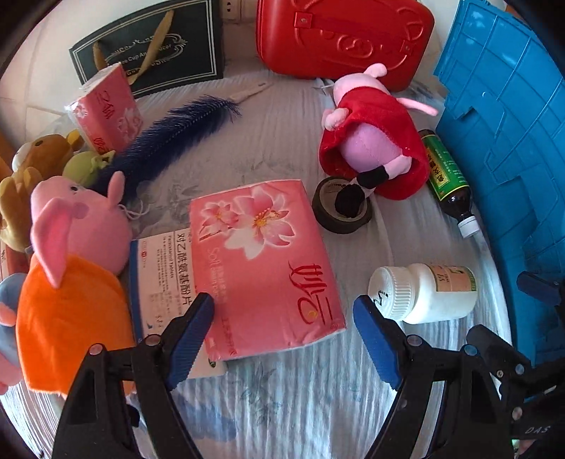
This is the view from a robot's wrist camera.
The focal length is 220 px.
[INFO] closer to viewer the spot at (156, 105) vs the spot at (381, 386): The spot at (381, 386).
[INFO] the pink tissue pack at pixel (261, 261) depth: 12.8 centimetres.
[INFO] distance from the white medicine box at pixel (162, 275) to the spot at (269, 328): 9.8 centimetres.
[INFO] distance camera to the spot at (282, 116): 25.4 centimetres.
[INFO] blue feather pixel: (170, 141)
